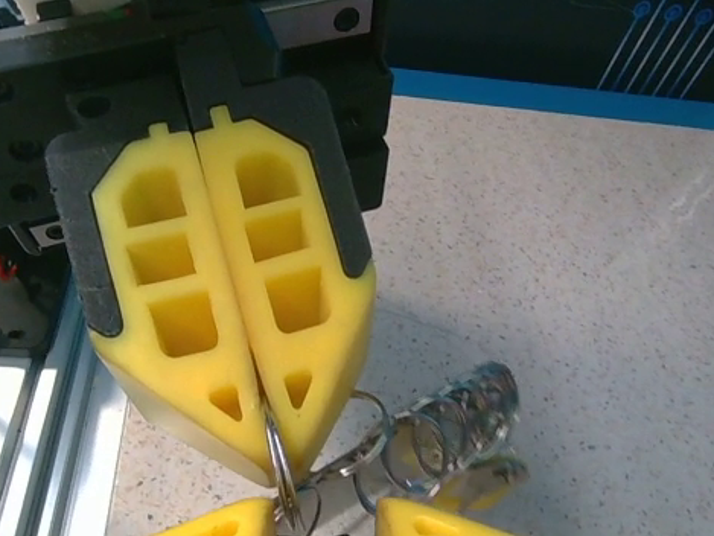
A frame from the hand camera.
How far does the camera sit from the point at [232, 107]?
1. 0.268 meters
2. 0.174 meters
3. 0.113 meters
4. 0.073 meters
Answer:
3
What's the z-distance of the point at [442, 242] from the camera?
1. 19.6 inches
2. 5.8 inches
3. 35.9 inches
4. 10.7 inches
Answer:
1
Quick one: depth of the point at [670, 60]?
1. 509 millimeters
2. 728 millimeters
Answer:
2
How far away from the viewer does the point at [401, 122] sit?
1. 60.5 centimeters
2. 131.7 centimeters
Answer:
1
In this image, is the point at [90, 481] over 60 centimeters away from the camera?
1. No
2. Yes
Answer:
1
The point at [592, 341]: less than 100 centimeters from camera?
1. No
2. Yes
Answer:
2
